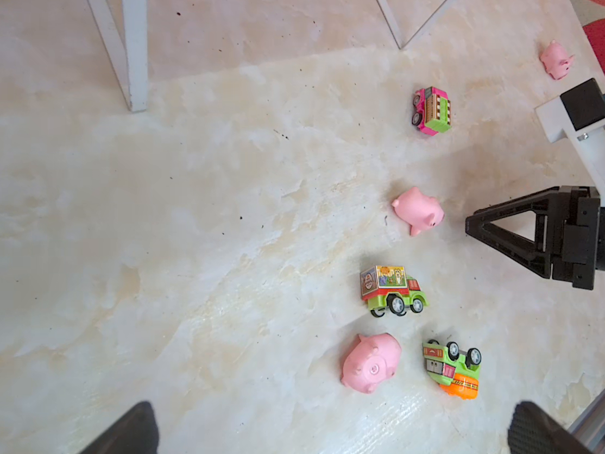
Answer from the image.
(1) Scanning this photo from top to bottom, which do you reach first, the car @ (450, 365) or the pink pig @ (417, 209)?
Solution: the pink pig
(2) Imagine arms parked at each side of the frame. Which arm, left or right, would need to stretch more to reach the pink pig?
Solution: left
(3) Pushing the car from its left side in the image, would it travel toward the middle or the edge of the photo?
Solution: the edge
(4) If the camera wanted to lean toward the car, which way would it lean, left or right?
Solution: right
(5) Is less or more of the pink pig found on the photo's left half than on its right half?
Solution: less
